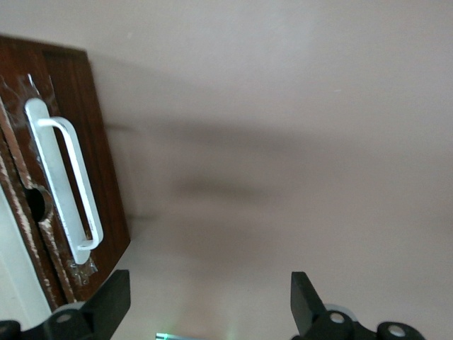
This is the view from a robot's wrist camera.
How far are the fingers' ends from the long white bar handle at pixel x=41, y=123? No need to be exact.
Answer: 10 in.
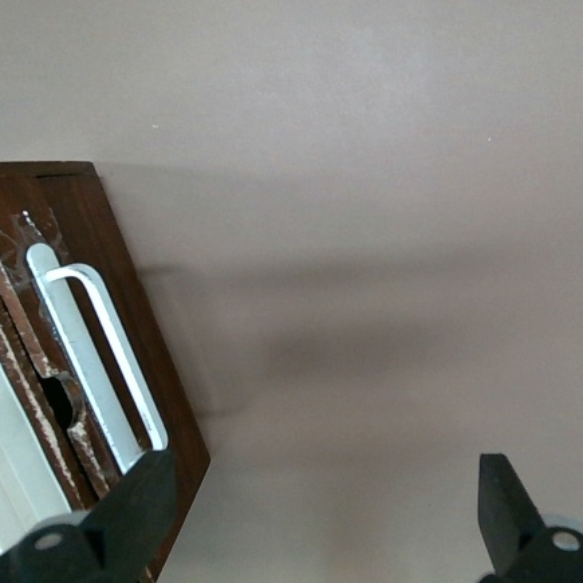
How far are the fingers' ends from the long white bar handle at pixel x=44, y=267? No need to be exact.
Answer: 12 in.
